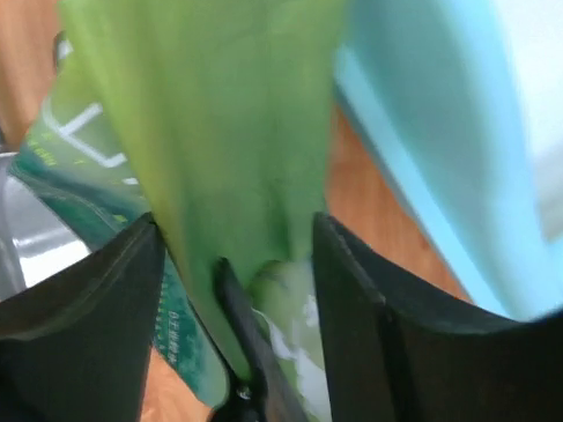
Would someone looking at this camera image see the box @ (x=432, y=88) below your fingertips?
No.
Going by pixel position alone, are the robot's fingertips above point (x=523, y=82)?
No.
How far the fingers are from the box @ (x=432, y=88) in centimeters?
That's about 11.6 centimeters.
